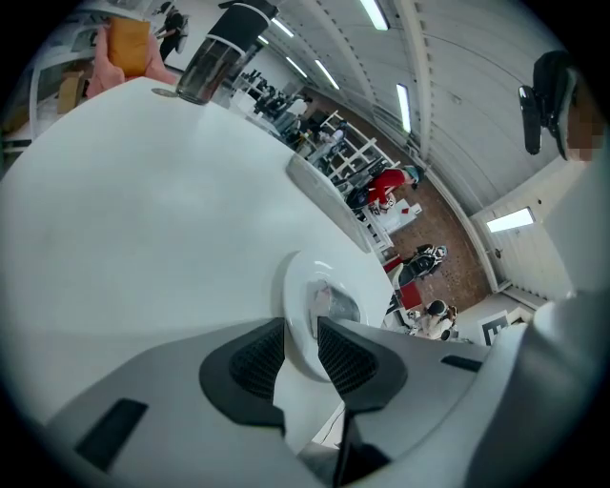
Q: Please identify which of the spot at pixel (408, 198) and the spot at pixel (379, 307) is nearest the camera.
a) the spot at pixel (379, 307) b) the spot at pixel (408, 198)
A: a) the spot at pixel (379, 307)
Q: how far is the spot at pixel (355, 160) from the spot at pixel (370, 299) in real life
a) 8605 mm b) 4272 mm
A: b) 4272 mm
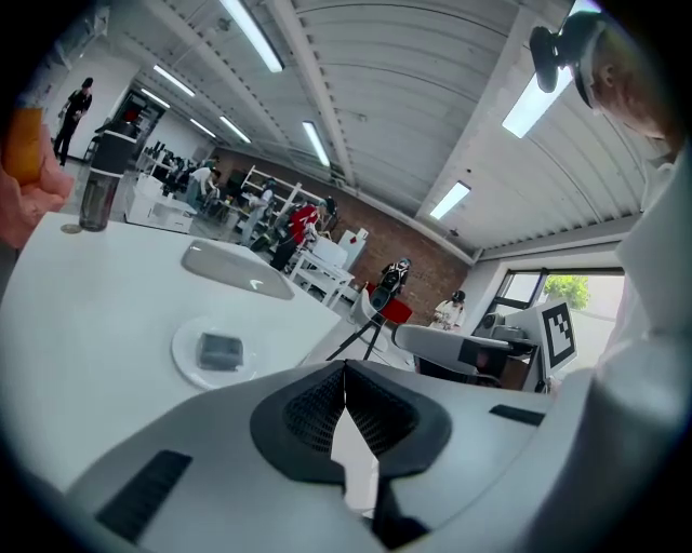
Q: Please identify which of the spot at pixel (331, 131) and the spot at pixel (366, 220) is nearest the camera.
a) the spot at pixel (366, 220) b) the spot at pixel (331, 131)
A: b) the spot at pixel (331, 131)
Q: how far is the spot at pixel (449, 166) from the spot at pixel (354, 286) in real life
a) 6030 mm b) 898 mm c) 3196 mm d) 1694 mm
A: c) 3196 mm
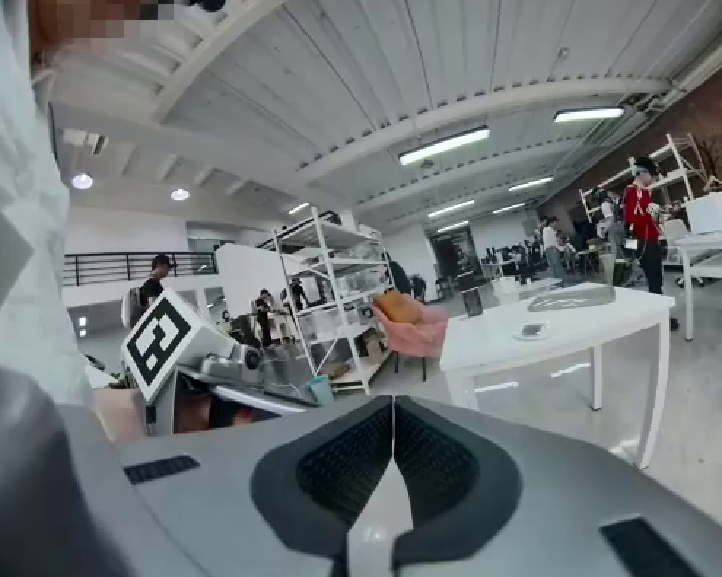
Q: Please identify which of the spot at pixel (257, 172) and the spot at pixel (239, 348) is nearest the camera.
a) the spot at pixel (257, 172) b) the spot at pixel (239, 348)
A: b) the spot at pixel (239, 348)
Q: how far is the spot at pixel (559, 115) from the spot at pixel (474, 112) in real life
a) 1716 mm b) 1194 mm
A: b) 1194 mm
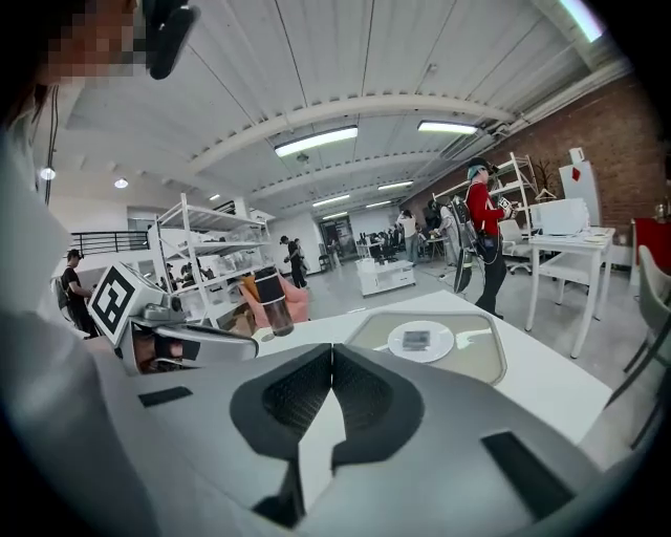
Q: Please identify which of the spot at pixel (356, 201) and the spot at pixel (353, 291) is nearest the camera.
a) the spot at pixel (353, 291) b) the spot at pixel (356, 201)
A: a) the spot at pixel (353, 291)
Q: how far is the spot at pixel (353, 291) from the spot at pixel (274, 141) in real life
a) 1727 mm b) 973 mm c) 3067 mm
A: c) 3067 mm
